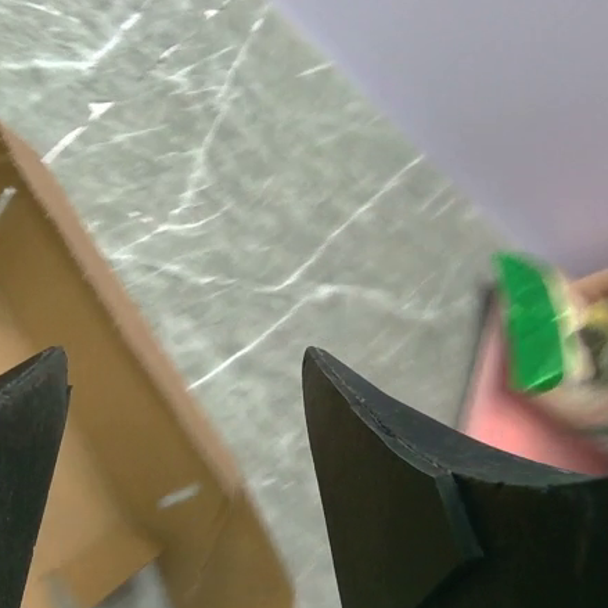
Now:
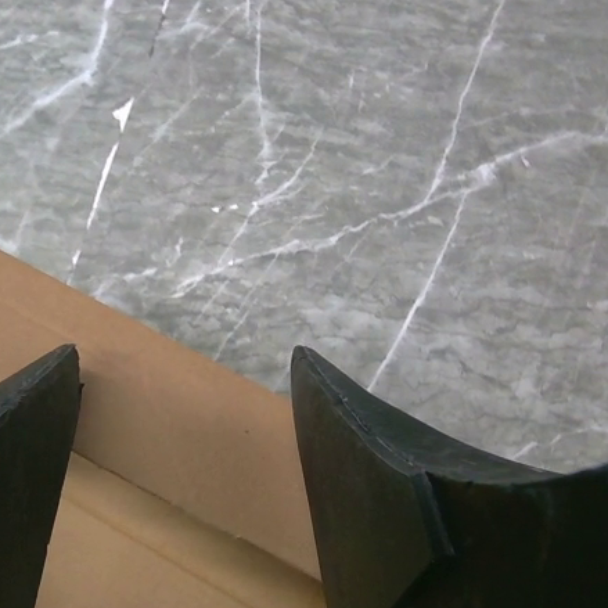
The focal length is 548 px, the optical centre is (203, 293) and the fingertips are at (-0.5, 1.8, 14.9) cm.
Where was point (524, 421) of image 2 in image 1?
[275, 463]
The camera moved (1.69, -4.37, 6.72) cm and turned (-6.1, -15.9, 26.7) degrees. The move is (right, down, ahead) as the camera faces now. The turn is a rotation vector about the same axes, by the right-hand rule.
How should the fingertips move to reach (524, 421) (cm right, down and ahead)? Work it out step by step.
In image 1: (275, 463)
Lens distortion: small
With the camera's turn undone = (275, 463) rotated by (6.1, 15.9, -26.7) degrees = (494, 326)
Parallax in y = 326 - 421 = -95 px
Pixels from centre = 326 - 293 = 33 px
Depth = (focal length · move down - pixels from centre · move ahead) / parallax = (548 · (-4.37) - 33 · 6.72) / (-95) = (-2394.76 - 221.76) / (-95) = -2616.52 / (-95) = 27.5 cm
Right of the camera ≈ 16.3 cm
Down from the camera ≈ 6.5 cm
From the fingertips = (right, down, depth) - fingertips = (16.3, 6.5, 27.5) - (-0.5, 1.8, 14.9) = (16.8, 4.7, 12.6) cm
Between the fingers? no
